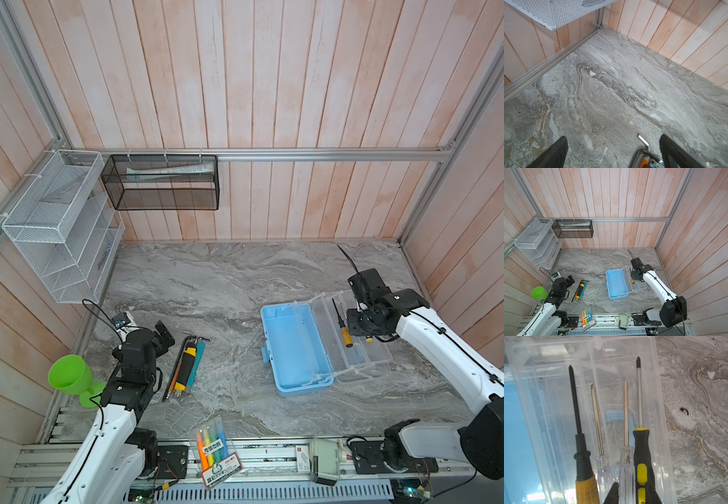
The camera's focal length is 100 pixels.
fingertip centering move for the orange-handled screwdriver seen at column 586, row 498: 40 millimeters to the left, 13 millimeters down
